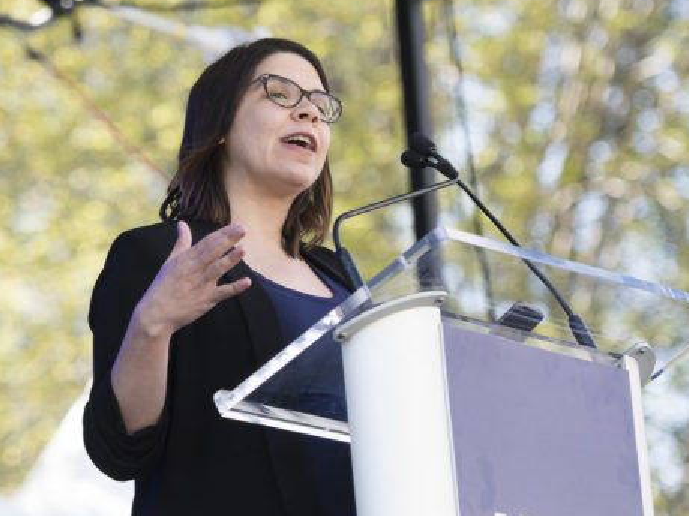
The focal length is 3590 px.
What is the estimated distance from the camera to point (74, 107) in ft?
91.7

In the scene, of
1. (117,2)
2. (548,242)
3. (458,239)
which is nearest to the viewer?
(458,239)

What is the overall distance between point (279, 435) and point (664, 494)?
22.6 m

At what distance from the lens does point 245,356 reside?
3797 millimetres

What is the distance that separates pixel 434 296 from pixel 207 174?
1.16 m

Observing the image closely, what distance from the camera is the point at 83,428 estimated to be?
371 centimetres

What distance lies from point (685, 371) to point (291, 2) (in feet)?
13.7

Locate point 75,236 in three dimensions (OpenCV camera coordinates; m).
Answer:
(-2.08, -0.17, 27.70)

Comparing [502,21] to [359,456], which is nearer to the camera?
[359,456]

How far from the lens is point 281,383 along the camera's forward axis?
328 centimetres

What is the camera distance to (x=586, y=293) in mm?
4285

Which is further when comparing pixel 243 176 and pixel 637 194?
pixel 637 194

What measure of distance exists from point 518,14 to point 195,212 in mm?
22428

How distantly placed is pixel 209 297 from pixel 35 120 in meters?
24.8

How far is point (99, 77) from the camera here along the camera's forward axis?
28.2 metres

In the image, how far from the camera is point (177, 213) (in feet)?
14.1

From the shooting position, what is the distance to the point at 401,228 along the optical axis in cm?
2669

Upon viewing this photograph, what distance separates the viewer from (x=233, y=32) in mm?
14670

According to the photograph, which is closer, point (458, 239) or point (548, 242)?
point (458, 239)

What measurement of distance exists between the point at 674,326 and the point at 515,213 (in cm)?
2167

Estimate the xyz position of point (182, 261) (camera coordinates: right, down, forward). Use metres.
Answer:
(-0.15, 0.00, 3.28)

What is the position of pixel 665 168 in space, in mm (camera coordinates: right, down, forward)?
(2313, -643, 25922)

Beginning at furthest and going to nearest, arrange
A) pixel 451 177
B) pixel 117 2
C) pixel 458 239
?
pixel 117 2 > pixel 451 177 > pixel 458 239
